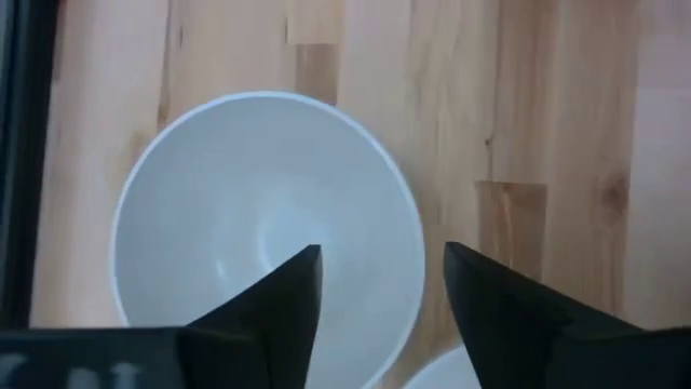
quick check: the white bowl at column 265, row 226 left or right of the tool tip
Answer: Left
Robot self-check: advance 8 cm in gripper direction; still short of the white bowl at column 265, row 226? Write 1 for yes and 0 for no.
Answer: 1
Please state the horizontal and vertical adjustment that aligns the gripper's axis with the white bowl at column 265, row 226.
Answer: Left 6.3 cm; down 3.7 cm
